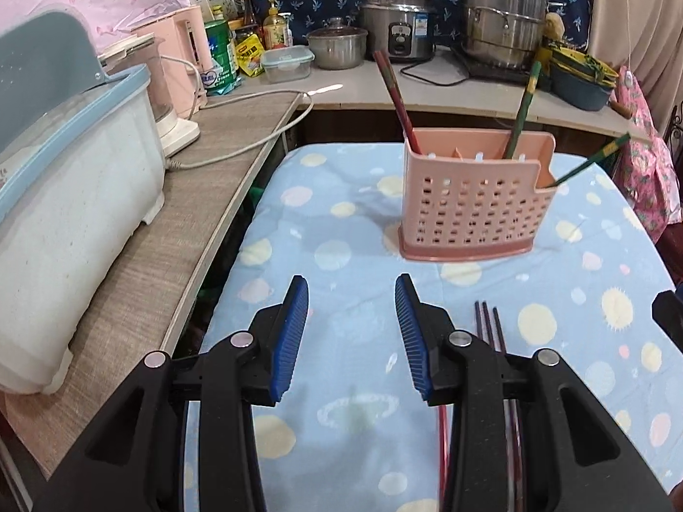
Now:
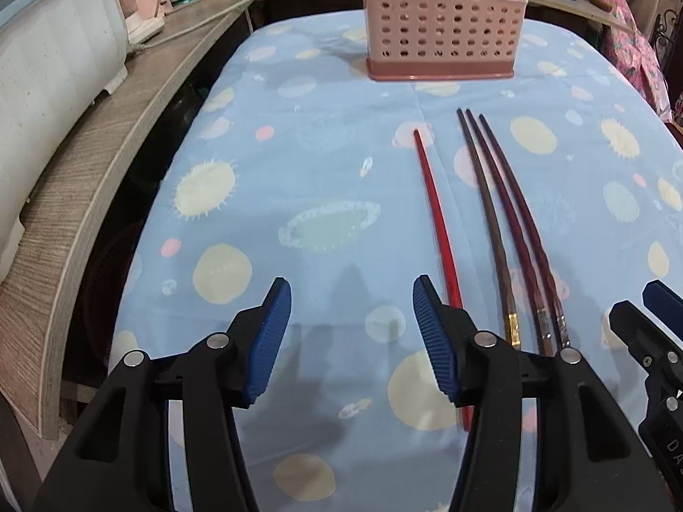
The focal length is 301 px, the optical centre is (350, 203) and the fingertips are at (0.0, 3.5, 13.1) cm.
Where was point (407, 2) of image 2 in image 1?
[447, 201]
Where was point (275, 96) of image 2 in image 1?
[311, 262]
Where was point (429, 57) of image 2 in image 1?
[458, 244]
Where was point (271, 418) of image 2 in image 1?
out of view
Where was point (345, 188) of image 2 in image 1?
[372, 381]
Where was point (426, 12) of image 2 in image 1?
[462, 209]
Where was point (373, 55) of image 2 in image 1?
[407, 237]
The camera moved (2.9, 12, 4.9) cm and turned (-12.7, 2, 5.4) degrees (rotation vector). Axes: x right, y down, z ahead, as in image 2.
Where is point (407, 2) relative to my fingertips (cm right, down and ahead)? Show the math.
Match in image 1: (447, 201)
Lens distortion: too large to triangulate
Depth: about 24.3 cm
Right of the camera: about 5.6 cm
Down from the camera: about -19.6 cm
Offset = (right, down, depth) - fingertips = (5.6, -19.6, 24.3) - (0.0, 3.5, 13.1) = (5.6, -23.1, 11.2) cm
Between the fingers? no
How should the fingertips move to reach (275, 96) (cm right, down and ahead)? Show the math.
Match in image 1: (311, 262)
Lens distortion: too large to triangulate
Depth: about 31.9 cm
Right of the camera: about -8.6 cm
Down from the camera: about -12.2 cm
Offset = (right, down, depth) - fingertips = (-8.6, -12.2, 31.9) - (0.0, 3.5, 13.1) = (-8.6, -15.7, 18.8) cm
Between the fingers? no
